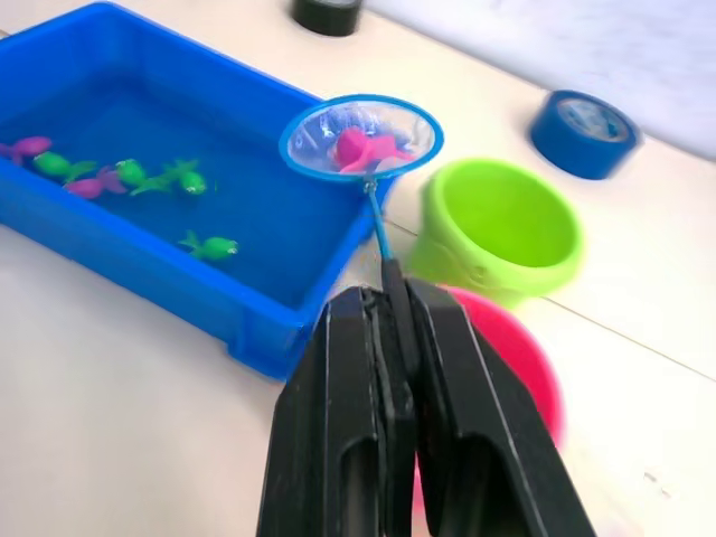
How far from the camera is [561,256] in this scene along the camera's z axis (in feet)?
1.034

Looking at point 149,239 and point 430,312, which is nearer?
point 430,312

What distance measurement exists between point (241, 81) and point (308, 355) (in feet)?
1.147

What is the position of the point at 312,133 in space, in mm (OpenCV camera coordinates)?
(-21, -61, 204)

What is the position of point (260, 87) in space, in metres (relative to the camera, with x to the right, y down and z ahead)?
(-0.082, -0.147, 0.362)

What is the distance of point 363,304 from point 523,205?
11.84 inches

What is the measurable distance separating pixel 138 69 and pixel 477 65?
1.580ft

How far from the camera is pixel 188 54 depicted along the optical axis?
0.361 meters

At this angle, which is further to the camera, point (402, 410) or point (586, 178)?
point (586, 178)

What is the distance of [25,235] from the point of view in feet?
0.946

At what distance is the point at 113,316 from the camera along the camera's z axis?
284 mm

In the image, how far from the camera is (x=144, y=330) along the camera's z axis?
0.932 ft

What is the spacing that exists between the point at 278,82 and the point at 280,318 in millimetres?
218

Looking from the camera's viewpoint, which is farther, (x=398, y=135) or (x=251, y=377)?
(x=251, y=377)

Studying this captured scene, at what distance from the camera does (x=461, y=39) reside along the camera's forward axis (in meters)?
0.645

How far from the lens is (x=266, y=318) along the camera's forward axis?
23.3 cm

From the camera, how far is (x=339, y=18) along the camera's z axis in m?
0.564

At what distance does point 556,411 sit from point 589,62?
1.857 feet

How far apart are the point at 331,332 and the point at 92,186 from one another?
30.7 cm

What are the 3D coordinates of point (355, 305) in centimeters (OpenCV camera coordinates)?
(-0.1, 0.7, 7.8)

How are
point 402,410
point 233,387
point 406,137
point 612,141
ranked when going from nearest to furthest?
point 402,410 < point 406,137 < point 233,387 < point 612,141

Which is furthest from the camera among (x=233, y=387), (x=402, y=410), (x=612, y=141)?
(x=612, y=141)

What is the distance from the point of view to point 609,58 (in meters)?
0.601
